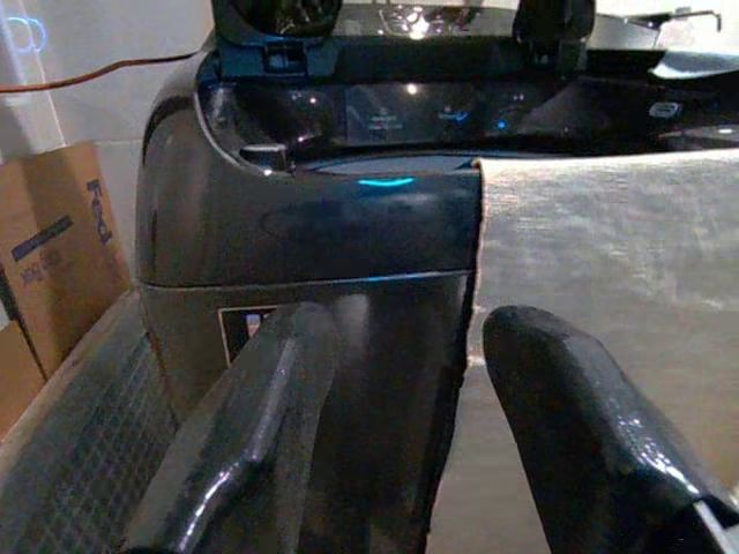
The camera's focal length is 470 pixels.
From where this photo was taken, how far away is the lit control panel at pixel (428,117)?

68.7 cm

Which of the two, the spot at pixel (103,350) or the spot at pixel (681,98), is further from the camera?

the spot at pixel (103,350)

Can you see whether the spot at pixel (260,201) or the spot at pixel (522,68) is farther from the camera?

the spot at pixel (522,68)

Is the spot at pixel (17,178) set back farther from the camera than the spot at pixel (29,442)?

yes

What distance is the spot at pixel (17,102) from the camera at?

74.7 cm

